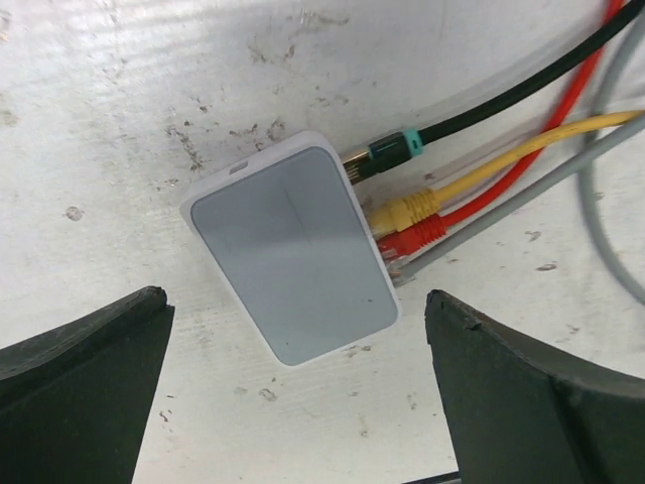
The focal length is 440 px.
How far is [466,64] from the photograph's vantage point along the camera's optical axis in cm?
19.3

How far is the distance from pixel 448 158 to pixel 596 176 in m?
0.082

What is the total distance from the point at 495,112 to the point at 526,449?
150 mm

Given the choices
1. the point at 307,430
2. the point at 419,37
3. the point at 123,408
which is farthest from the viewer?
the point at 307,430

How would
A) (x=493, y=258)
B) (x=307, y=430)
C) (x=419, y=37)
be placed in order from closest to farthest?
(x=419, y=37)
(x=493, y=258)
(x=307, y=430)

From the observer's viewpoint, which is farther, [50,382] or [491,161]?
[491,161]

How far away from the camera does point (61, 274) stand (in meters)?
0.207

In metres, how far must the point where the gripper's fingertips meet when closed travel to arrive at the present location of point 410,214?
0.079

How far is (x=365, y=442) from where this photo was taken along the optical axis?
28.5 centimetres

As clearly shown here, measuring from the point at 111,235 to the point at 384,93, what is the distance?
142 mm

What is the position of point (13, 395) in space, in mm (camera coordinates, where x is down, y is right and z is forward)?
(26, -52, 70)

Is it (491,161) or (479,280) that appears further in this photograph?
(479,280)

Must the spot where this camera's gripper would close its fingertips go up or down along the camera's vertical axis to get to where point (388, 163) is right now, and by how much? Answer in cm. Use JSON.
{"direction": "up", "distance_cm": 5.2}

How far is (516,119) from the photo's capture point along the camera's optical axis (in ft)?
0.678

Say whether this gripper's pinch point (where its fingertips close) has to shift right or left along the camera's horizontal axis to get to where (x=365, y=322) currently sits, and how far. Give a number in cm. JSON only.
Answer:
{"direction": "right", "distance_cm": 3.0}

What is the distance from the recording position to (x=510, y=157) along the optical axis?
0.202 m

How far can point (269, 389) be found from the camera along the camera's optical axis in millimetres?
255

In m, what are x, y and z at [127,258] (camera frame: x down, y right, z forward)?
(0.008, -0.095, 0.208)

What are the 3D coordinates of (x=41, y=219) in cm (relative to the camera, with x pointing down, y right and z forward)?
(-1.0, -12.8, 19.4)

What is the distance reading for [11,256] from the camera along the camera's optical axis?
0.655ft

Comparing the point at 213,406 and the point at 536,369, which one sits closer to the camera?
the point at 536,369

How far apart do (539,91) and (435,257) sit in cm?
8.9

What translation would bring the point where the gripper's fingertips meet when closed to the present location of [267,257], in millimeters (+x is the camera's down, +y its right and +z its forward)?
(-12, -15, 45)

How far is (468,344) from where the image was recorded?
0.351ft

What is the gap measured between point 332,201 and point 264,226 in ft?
0.101

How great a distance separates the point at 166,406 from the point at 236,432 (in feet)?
0.151

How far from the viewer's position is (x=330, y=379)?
258mm
